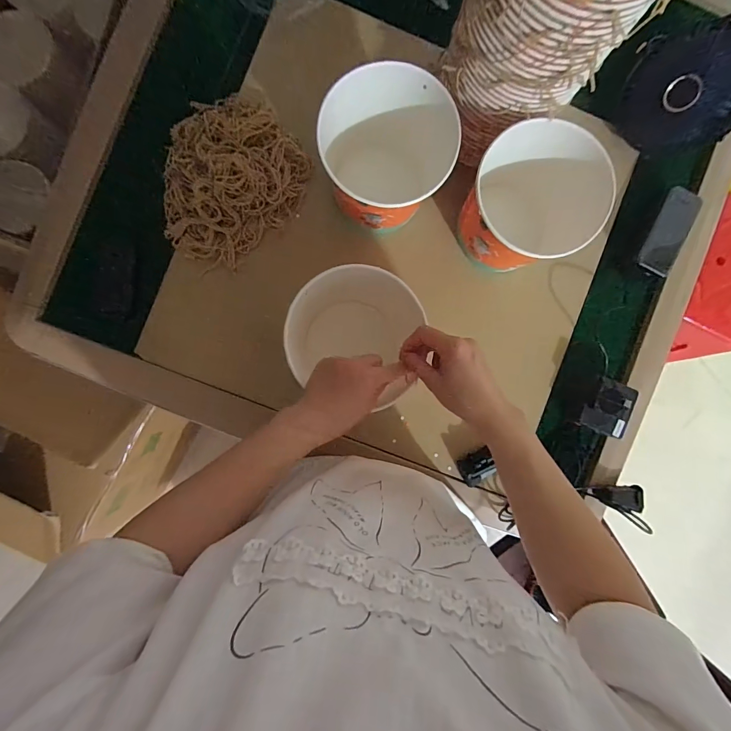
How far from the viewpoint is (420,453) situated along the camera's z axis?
55.7cm

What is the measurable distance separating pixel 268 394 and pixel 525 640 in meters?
0.411

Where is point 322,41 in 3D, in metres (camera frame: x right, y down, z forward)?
(-0.062, -0.466, 0.534)

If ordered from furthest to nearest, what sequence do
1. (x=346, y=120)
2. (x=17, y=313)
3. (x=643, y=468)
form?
(x=643, y=468) → (x=17, y=313) → (x=346, y=120)

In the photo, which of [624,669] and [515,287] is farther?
[515,287]

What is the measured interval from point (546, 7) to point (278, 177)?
1.086 feet

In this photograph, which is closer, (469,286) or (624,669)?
(624,669)

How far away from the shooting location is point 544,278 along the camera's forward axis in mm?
568

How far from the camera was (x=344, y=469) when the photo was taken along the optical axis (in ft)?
1.346

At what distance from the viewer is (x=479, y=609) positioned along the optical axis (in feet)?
0.792

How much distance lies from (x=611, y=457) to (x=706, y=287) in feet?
1.602

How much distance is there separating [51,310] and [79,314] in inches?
1.23

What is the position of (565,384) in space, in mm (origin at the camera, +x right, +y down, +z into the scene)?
(302, 29, 560)

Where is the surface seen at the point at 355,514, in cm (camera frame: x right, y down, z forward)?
(-0.8, 12.5, 31.1)

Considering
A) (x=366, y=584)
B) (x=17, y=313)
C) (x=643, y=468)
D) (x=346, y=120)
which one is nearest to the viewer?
(x=366, y=584)

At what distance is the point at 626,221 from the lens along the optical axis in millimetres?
566

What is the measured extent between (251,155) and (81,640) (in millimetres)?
505

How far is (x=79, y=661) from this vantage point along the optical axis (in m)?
0.190

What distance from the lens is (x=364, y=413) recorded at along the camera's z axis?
0.378 meters

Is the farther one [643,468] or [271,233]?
[643,468]

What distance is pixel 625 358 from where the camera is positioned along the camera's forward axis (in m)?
0.573

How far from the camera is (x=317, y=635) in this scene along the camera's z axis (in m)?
0.202

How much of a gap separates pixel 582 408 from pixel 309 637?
493mm
